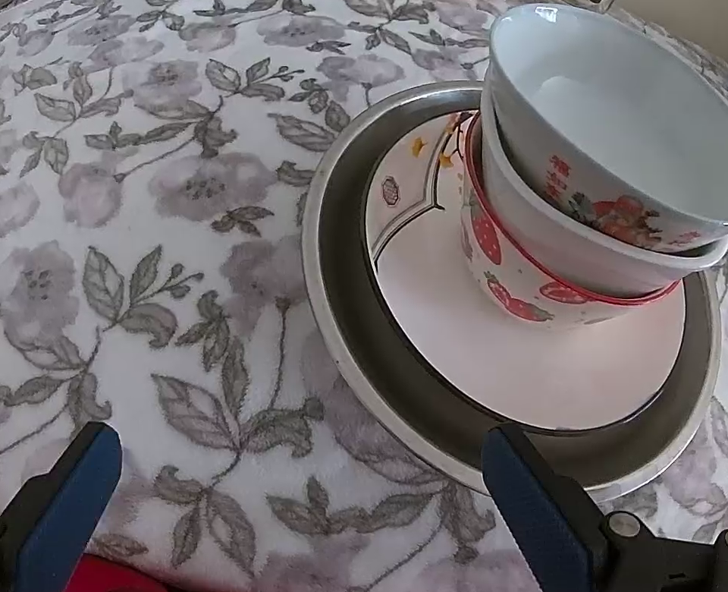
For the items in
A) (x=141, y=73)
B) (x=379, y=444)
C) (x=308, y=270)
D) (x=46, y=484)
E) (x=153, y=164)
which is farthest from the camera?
(x=141, y=73)

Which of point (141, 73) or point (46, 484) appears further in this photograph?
point (141, 73)

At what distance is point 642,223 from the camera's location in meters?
0.12

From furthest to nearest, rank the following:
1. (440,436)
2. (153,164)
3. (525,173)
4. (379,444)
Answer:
(153,164) → (379,444) → (440,436) → (525,173)

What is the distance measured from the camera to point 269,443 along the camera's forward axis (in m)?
0.22

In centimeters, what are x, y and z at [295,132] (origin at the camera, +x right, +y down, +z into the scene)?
(-4.6, -11.4, 30.8)

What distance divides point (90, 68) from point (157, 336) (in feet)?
0.91

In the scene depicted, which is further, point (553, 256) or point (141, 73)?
point (141, 73)

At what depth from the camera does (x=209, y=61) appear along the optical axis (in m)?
0.34

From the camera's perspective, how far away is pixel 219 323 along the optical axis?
0.24 m

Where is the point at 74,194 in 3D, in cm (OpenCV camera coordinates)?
(-19.4, -7.0, 26.8)

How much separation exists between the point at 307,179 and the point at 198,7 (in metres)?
0.26

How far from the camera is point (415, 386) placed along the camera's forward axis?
17.7 centimetres

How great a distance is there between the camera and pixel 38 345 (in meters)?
0.22

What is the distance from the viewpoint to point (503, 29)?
0.14 metres

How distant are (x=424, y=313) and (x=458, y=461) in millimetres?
66

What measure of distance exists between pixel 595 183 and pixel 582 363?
10.7 cm

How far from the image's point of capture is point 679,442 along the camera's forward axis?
175 millimetres

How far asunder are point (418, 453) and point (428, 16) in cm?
40.7

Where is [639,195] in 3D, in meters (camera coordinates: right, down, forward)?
(0.076, -0.027, 0.109)

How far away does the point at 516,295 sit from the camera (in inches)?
7.37

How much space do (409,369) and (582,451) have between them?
0.272 ft

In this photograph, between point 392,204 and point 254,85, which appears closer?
point 392,204
